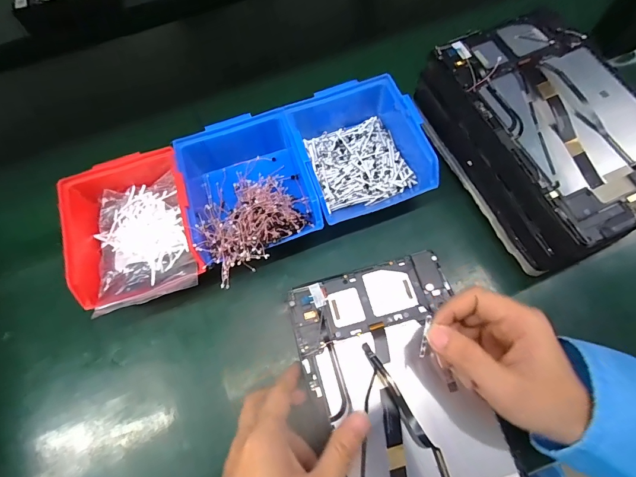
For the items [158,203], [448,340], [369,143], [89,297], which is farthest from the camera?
[369,143]

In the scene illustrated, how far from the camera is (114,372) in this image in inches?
13.91

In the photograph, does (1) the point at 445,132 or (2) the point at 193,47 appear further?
(2) the point at 193,47

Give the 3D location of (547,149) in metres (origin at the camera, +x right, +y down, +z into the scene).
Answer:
(0.209, -0.081, 0.327)

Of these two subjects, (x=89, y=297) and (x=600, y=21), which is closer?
(x=89, y=297)

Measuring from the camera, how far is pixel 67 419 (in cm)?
34.0

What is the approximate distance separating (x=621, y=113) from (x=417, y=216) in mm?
211

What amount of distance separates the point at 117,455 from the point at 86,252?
19.0 centimetres

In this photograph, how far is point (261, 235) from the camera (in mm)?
354

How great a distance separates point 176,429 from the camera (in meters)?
0.33

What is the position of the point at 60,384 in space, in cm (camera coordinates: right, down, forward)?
(-25.2, 14.3, 35.2)

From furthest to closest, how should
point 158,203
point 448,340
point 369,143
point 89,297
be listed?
point 369,143
point 158,203
point 89,297
point 448,340

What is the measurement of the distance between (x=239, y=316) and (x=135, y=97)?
0.71m

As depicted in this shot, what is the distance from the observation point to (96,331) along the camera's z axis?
363 mm

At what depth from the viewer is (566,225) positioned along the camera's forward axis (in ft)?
0.99

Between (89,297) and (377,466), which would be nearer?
(377,466)

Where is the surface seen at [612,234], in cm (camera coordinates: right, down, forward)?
(23.7, -0.4, 29.0)

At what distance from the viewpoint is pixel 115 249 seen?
1.204 ft

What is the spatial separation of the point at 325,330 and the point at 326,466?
113mm

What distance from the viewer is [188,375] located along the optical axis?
14.03 inches

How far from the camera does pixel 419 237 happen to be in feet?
1.31

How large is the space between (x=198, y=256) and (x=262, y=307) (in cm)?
9.7

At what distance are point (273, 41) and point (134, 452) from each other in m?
0.91
